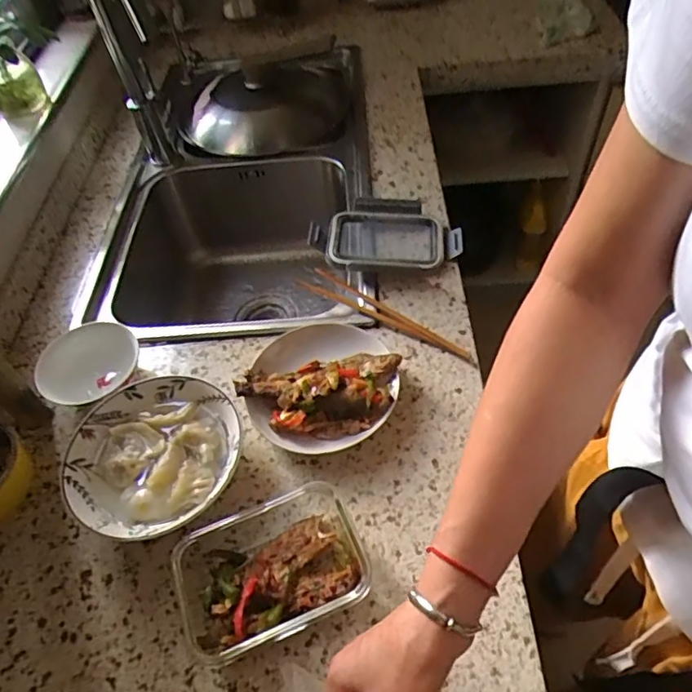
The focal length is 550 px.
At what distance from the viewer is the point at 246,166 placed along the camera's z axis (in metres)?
0.929

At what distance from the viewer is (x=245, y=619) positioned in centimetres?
44.4

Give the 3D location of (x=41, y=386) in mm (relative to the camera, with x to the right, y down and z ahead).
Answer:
(-348, 46, 624)

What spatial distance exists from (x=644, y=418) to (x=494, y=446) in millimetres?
148

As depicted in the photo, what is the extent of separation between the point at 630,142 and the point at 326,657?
44.0cm

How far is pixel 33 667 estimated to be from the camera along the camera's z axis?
0.474m

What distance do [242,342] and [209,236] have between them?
0.403m

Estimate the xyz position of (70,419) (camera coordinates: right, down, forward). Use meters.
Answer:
(-0.312, 0.084, 0.620)

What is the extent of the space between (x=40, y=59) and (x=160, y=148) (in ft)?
0.707

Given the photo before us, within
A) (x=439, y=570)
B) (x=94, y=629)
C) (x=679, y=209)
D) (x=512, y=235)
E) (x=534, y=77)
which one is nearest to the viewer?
(x=679, y=209)

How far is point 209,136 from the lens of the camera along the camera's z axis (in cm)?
97.3

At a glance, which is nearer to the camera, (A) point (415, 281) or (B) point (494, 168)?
(A) point (415, 281)

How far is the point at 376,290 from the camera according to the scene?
700 mm

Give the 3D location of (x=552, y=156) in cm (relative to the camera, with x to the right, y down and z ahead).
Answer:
(53.8, -49.5, 143.0)

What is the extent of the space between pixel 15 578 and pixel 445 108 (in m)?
1.244

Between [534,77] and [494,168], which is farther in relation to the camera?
[494,168]

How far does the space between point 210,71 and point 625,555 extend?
3.544 feet

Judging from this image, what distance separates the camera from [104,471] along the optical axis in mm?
547

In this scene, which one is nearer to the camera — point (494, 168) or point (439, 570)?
point (439, 570)

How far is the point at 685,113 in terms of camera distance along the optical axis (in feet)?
0.785

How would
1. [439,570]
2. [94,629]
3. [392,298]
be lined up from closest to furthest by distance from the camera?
[439,570] < [94,629] < [392,298]

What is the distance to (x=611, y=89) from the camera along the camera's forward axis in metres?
1.200

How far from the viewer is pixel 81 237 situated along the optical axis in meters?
0.816
